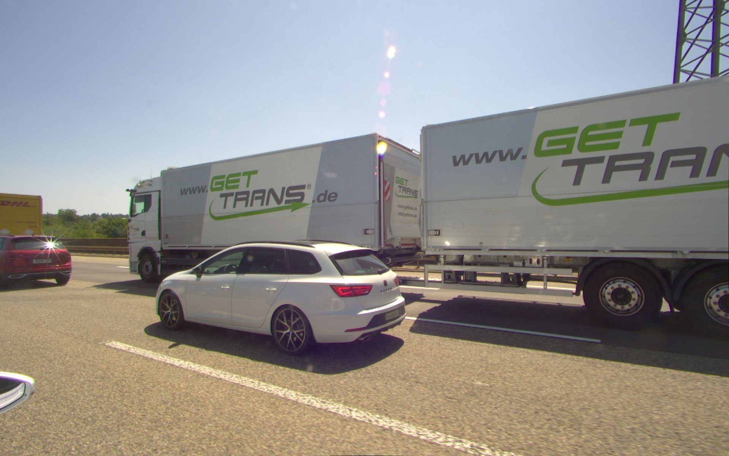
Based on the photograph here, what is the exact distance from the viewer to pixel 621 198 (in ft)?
19.2

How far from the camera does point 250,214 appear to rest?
1019 cm

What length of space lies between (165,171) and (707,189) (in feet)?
44.0

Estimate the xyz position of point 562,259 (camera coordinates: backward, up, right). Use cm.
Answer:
(-679, -43, 360)

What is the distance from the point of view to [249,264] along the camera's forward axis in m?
5.36

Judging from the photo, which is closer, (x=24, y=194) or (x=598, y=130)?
(x=598, y=130)

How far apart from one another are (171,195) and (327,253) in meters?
9.28

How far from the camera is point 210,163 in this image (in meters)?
10.8

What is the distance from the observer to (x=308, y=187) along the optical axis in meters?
9.07

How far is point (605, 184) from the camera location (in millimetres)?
5975

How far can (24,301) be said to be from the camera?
8965 millimetres

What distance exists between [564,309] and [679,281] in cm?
211

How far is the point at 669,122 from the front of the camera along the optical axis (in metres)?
5.56

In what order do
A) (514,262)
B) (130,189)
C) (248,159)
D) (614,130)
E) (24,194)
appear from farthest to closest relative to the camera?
(24,194)
(130,189)
(248,159)
(514,262)
(614,130)

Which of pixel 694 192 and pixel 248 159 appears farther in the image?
pixel 248 159

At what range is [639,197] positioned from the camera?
5.74 meters

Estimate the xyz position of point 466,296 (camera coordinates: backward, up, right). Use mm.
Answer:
(-9408, -1496, 2551)

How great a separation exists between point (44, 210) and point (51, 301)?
1952 cm

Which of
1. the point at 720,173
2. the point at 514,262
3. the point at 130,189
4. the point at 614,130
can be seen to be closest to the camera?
the point at 720,173

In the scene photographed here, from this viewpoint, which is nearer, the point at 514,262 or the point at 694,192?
the point at 694,192

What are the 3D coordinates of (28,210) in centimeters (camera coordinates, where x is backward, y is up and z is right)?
(-2281, 145, -2061)

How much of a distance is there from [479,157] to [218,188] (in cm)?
742

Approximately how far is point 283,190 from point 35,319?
5.49m
